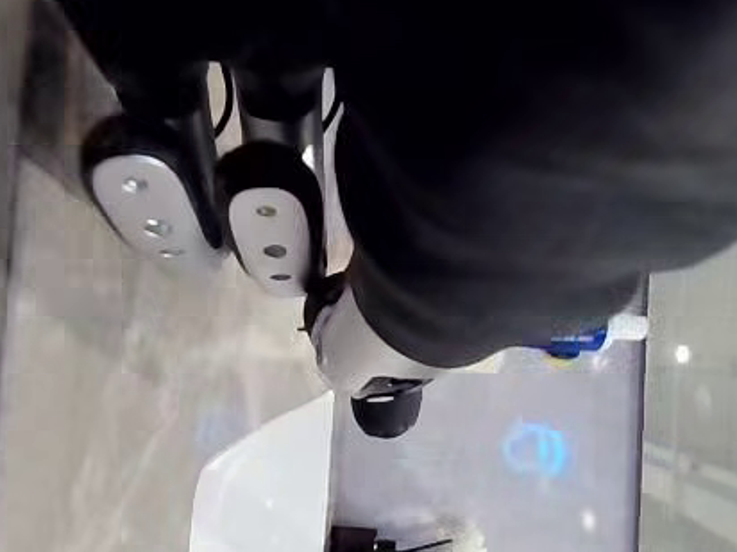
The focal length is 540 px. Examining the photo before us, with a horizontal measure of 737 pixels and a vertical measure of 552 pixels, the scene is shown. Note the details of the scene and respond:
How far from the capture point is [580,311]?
0.205 ft

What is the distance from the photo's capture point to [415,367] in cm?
8.5

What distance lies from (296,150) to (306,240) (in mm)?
20

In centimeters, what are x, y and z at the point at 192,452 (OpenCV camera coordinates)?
(-3.9, 3.9, 11.6)

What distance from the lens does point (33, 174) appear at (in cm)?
9.8

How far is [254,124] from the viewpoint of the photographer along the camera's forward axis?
0.104 metres

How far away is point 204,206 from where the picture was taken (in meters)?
0.111

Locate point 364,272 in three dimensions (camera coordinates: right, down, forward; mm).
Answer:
(-1, 0, 68)

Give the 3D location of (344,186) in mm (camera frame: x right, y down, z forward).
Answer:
(-3, -10, 60)

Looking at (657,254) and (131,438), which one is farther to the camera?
(131,438)

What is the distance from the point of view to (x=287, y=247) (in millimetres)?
120

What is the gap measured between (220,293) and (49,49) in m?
0.083

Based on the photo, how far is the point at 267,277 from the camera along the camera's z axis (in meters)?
0.130

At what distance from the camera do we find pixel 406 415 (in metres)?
0.110

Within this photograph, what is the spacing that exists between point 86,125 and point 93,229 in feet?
0.070

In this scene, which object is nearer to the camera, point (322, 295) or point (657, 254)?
point (657, 254)

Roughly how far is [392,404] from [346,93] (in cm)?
6.7

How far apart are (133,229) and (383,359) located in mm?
61

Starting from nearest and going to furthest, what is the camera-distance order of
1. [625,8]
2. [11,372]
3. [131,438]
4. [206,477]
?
1. [625,8]
2. [11,372]
3. [131,438]
4. [206,477]

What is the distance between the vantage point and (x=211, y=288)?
159mm

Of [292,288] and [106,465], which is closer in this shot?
[106,465]

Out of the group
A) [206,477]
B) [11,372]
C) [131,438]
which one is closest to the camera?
[11,372]

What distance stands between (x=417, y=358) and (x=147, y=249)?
7.0 centimetres
